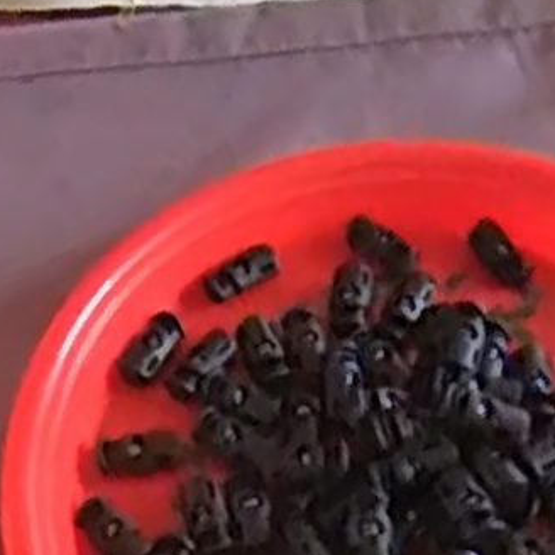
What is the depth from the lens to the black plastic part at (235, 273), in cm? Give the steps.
Edges: (204, 291), (276, 254)
Physical size across the view ≈ 2.9 cm
Size in the image = √((276 - 204)² + (291 - 254)²) = 81 px
Focal length ≈ 1200 px
Distance = focal length × physical size / size in the image = 1200 × 2.9 / 81 = 43.0 cm
